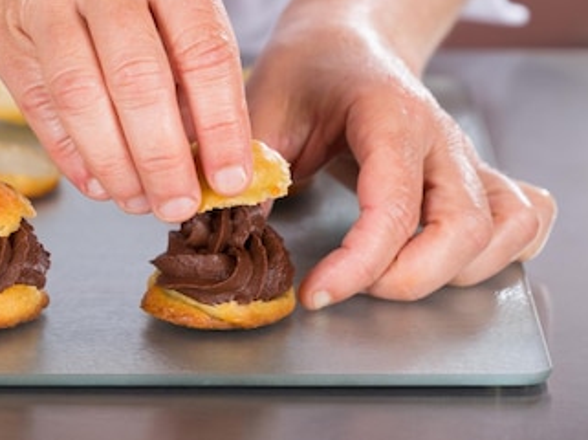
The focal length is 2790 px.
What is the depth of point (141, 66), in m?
0.85
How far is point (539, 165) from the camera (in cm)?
109.4
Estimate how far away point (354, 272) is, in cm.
91.6
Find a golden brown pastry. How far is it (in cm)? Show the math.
Pixel: (228, 259)
Opposite edges: (187, 327), (284, 162)
Size in pixels = √((284 - 187)² + (327 - 162)²) = 191 px
True size ≈ 6.2 cm
Depth = focal length × true size / size in pixels = 2790 × 6.2 / 191 = 90.6 cm
